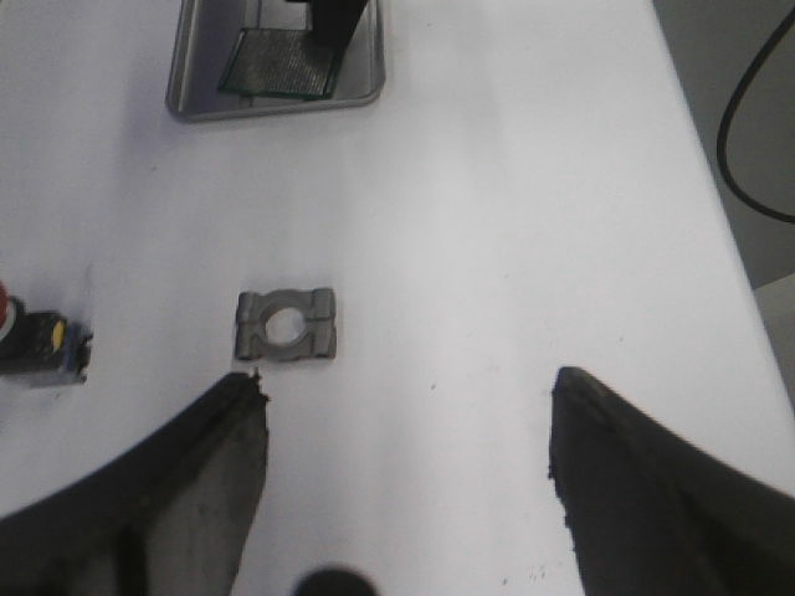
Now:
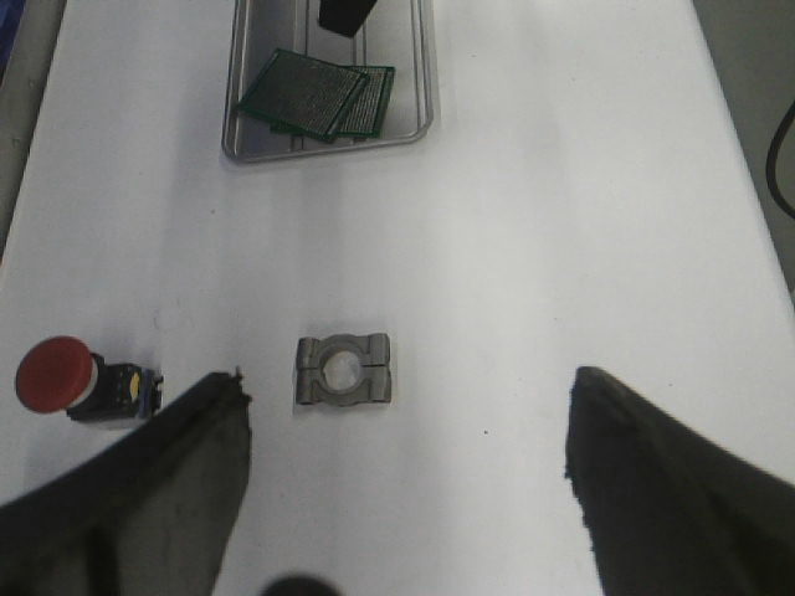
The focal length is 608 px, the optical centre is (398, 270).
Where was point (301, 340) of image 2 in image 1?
[242, 295]
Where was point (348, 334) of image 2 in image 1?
[292, 289]
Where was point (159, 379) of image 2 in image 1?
[89, 335]
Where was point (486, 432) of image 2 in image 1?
[431, 386]
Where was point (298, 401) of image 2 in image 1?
[237, 356]
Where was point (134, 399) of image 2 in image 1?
[57, 348]
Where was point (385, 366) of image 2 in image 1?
[330, 321]
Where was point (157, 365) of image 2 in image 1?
[87, 320]
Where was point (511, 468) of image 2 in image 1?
[456, 421]
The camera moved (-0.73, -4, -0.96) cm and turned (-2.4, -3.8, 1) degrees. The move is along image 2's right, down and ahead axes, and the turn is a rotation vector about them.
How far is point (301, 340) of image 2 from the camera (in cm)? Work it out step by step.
Same point in image 1: (242, 295)
Lens distortion: small
Corrected for the turn = (242, 295) rotated by (2.4, 3.8, -1) degrees = (285, 272)
Disparity in y = 272 − 340 = -68 px
Pixels from centre = 272 − 270 = 2 px
Depth = (focal length × move down − pixels from centre × move ahead) / disparity = (608 × (-4) − 2 × (-0.96)) / (-68) = (-2432 − (-1.92)) / (-68) = -2430.08 / (-68) = 35.7 cm
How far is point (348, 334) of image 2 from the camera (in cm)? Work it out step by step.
Same point in image 1: (292, 289)
Lens distortion: small
Corrected for the turn = (292, 289) rotated by (2.4, 3.8, -1) degrees = (333, 265)
Disparity in y = 265 − 334 = -69 px
Pixels from centre = 265 − 270 = -5 px
Depth = (focal length × move down − pixels from centre × move ahead) / disparity = (608 × (-4) − (-5) × (-0.96)) / (-69) = (-2432 − 4.8) / (-69) = -2436.8 / (-69) = 35.3 cm
